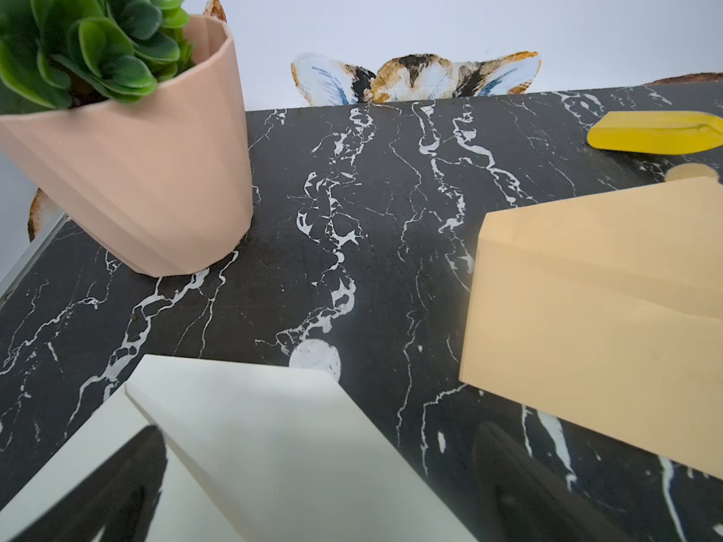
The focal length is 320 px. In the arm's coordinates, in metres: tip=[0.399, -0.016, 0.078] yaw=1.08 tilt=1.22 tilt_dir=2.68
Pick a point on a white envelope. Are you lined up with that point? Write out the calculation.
White envelope: at (285, 475)
Spot straight below the gripper: (330, 488)
Gap right in the image: about -0.021 m
Gap up in the image: about 0.006 m
Image right, in the arm's axes = (cos(yaw), sin(yaw)) = (cos(1.08), sin(1.08)) = (0.471, 0.882)
Image up, in the arm's axes = (-sin(yaw), cos(yaw)) = (-0.882, 0.471)
Move = gap right * image right + gap up * image up = -0.021 * (0.471, 0.882) + 0.006 * (-0.882, 0.471) = (-0.015, -0.016) m
Target = tip + move = (0.399, -0.016) + (-0.015, -0.016) = (0.384, -0.032) m
Distance to move = sqrt((-0.015)^2 + (-0.016)^2) = 0.022 m
Lined up (within 0.02 m)? 0.022 >= 0.02, so no
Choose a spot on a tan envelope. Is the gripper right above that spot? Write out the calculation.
Tan envelope: at (626, 319)
Spot straight below the gripper: (330, 488)
Gap right in the image: about 0.173 m
Gap up in the image: about 0.074 m
Image right, in the arm's axes = (cos(yaw), sin(yaw)) = (cos(1.08), sin(1.08)) = (0.471, 0.882)
Image up, in the arm's axes = (-sin(yaw), cos(yaw)) = (-0.882, 0.471)
Move = gap right * image right + gap up * image up = 0.173 * (0.471, 0.882) + 0.074 * (-0.882, 0.471) = (0.016, 0.187) m
Target = tip + move = (0.399, -0.016) + (0.016, 0.187) = (0.415, 0.171) m
Distance to move = sqrt(0.016^2 + 0.187^2) = 0.188 m
Lined up (within 0.02 m)? 0.188 >= 0.02, so no
